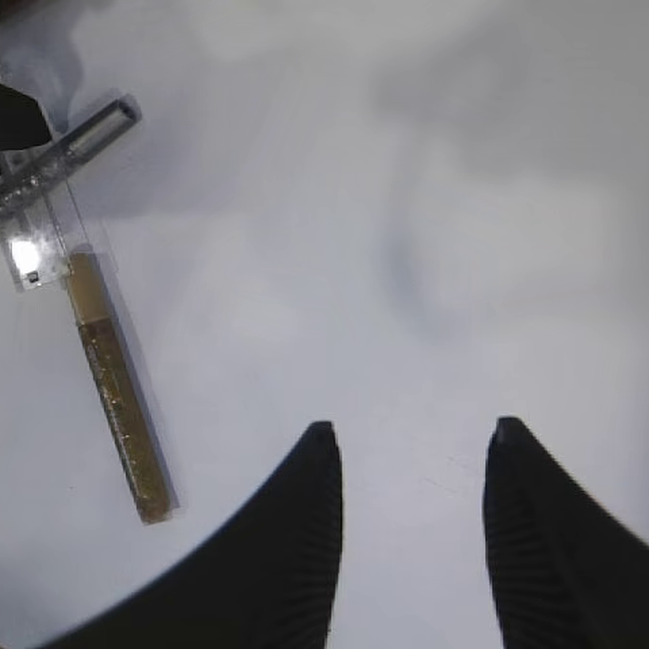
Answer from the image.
How far must you still advance to be level with the gold tube at (98, 334)? Use a full sentence.
Answer: The gold tube at (98, 334) lies ahead of the gripper tips, along the gripper axis, by 176 millimeters.
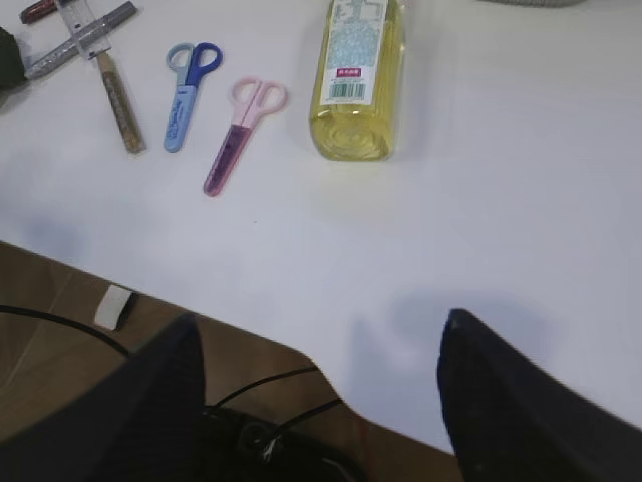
How far must you still advance to be level with the yellow bottle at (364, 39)? Use a full sentence.
Answer: The yellow bottle lies ahead of the gripper tips, along the gripper axis, by 290 millimeters.
